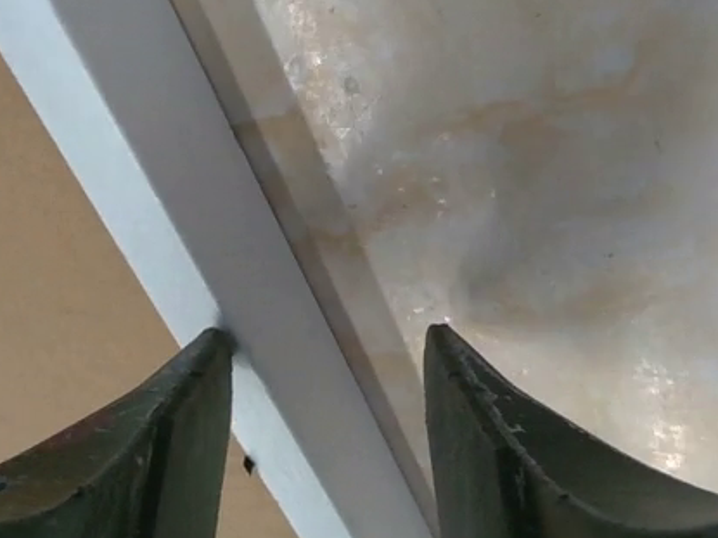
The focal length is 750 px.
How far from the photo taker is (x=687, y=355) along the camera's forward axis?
0.137m

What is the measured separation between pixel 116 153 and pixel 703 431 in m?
0.122

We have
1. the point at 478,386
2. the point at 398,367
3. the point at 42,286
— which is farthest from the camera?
the point at 42,286

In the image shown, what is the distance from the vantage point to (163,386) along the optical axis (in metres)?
0.108

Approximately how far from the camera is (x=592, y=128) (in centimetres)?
11.8

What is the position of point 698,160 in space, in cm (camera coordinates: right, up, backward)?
(5.2, 1.7, -11.4)

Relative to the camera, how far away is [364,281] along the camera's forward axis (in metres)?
0.160

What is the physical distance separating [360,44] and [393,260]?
0.046 m

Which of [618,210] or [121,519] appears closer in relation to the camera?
[121,519]

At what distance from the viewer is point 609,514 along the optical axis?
0.208 feet

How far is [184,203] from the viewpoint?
13.8cm

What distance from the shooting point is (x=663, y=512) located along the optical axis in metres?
0.066

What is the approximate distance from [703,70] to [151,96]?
0.090m

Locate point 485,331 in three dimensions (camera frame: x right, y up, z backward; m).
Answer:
(0.026, -0.013, -0.155)

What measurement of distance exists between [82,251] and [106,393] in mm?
55

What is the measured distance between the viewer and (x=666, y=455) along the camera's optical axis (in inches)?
6.12

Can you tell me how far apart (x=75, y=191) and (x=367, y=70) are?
8.0cm

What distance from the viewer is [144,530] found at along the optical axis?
0.256ft

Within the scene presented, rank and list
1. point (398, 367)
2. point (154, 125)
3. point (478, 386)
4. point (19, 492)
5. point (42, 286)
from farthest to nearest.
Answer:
1. point (42, 286)
2. point (398, 367)
3. point (154, 125)
4. point (478, 386)
5. point (19, 492)

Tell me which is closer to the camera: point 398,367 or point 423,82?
point 423,82

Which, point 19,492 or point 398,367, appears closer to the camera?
point 19,492

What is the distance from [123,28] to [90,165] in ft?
0.082

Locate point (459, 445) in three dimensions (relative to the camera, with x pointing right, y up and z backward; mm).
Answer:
(14, -24, -104)
